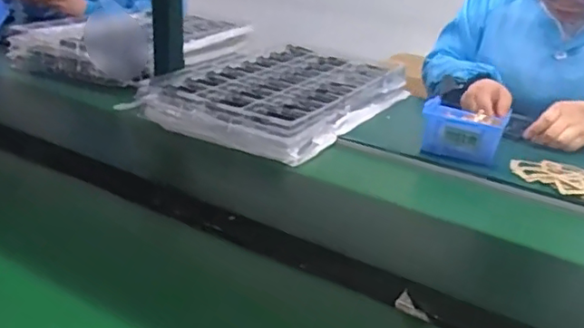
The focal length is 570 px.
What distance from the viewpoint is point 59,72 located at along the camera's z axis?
44.34 inches

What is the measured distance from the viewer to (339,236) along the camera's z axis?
0.816 meters

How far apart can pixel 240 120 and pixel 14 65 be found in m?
0.617

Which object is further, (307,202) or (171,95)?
(171,95)

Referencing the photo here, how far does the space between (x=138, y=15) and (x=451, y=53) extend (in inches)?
34.33

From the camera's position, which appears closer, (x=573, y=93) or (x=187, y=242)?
(x=187, y=242)

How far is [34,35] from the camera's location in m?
1.213

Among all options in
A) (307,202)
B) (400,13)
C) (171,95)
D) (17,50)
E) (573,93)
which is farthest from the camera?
(400,13)

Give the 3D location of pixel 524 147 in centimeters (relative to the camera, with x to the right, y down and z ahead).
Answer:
(39.0, -2.8, 95.9)

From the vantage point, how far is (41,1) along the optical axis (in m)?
1.551

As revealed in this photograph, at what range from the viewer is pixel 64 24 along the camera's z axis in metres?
1.258

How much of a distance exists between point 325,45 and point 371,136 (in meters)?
0.801

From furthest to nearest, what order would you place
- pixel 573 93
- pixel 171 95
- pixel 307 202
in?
pixel 573 93 > pixel 171 95 > pixel 307 202

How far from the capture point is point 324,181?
82.4 centimetres

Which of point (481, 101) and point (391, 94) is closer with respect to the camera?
point (481, 101)

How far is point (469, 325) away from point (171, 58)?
2.507ft

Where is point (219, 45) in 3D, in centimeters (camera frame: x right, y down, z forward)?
(-17.1, -28.1, 135.8)

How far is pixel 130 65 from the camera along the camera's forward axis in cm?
112.6

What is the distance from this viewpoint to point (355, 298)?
1.860ft

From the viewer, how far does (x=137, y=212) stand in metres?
0.805

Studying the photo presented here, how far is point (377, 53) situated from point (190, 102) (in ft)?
3.127

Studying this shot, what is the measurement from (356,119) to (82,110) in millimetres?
559

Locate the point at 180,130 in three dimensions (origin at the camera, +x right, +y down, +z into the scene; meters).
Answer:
(-0.182, -0.054, 0.932)
